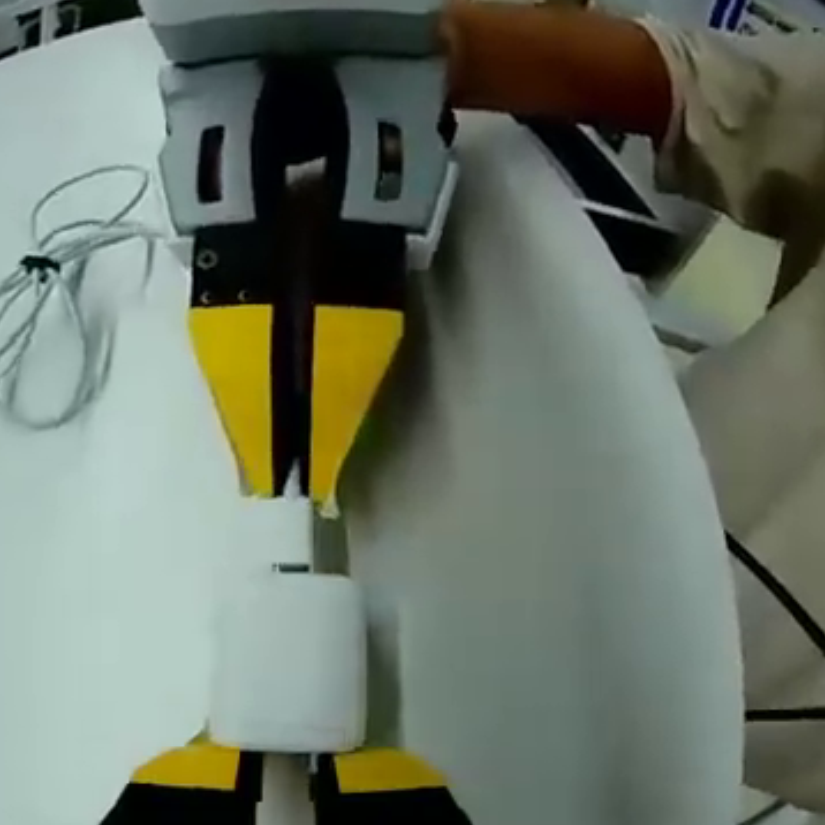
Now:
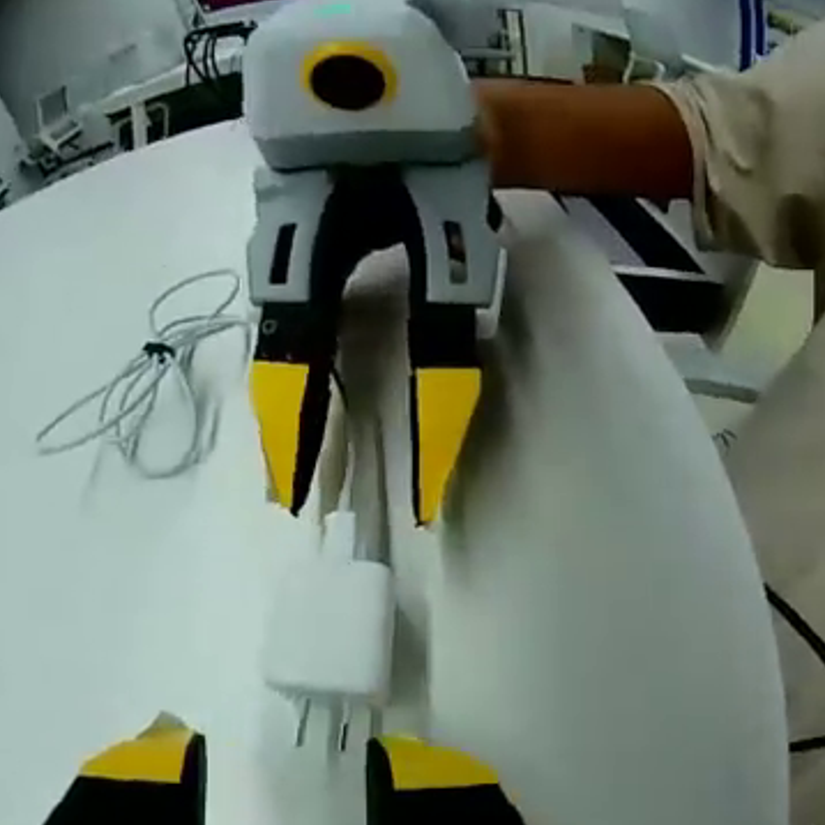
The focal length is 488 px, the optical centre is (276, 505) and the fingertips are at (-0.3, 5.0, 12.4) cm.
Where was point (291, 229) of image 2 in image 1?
[217, 132]
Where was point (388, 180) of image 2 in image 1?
[319, 71]
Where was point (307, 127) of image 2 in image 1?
[226, 7]
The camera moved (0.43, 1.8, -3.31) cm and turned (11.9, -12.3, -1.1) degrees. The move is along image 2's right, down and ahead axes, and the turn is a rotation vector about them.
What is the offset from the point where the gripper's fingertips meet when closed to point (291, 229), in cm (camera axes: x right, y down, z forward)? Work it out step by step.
Same point in image 1: (217, 132)
Lens distortion: too large to triangulate
Estimated depth ~ 16.3 cm
Right of the camera ~ 0.6 cm
Down from the camera ~ -10.4 cm
Offset = (right, down, depth) - fingertips = (0.6, -10.4, 16.3) - (-0.3, 5.0, 12.4) = (0.9, -15.4, 3.9) cm
If I closed now, would that point be between the fingertips? no
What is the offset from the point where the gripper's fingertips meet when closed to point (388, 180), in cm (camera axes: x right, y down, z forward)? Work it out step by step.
Same point in image 1: (319, 71)
Lens distortion: too large to triangulate
Estimated depth ~ 15.7 cm
Right of the camera ~ 4.4 cm
Down from the camera ~ -12.7 cm
Offset = (right, down, depth) - fingertips = (4.4, -12.7, 15.7) - (-0.3, 5.0, 12.4) = (4.7, -17.7, 3.3) cm
If I closed now, would that point be between the fingertips? no
